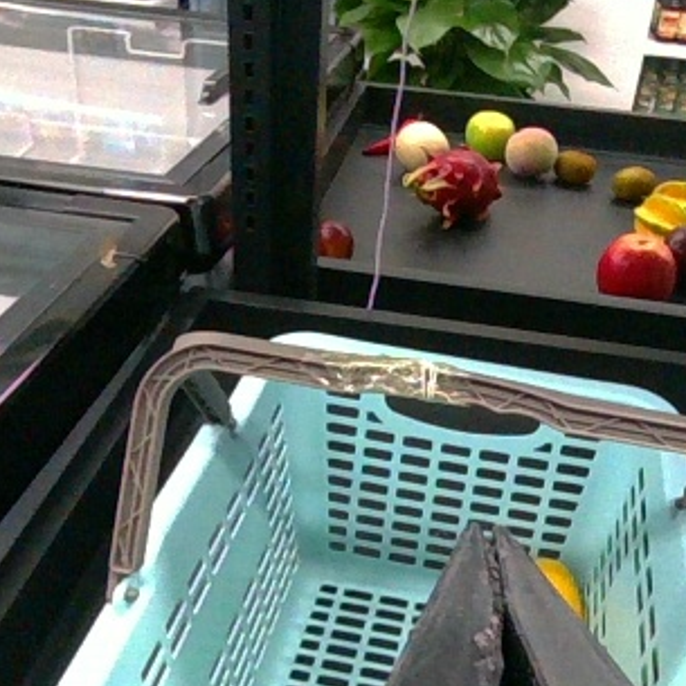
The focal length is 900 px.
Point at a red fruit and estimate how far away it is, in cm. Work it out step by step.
Position in the image: (639, 268)
Edges: (599, 262), (675, 269)
Size in the image = sqrt((675 - 599)**2 + (269 - 262)**2) = 76 px
Physical size ~ 9.4 cm
Distance from the camera = focal length * physical size / size in the image = 900 * 9.4 / 76 = 111.3 cm
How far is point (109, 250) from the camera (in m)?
0.82
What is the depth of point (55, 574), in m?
0.65
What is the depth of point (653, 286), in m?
1.13
